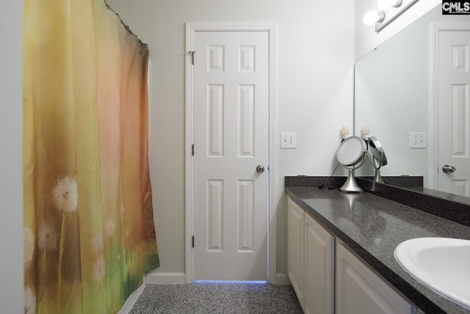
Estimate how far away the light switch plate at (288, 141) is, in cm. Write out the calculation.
Opposite edges: (280, 140), (296, 140)
Physical span ≈ 14.0 cm
Apparent span = 296 − 280 = 16 px
Focal length ≈ 210 px
Distance from the camera = focal length × physical span / apparent span = 210 × 14.0 / 16 = 183.8 cm
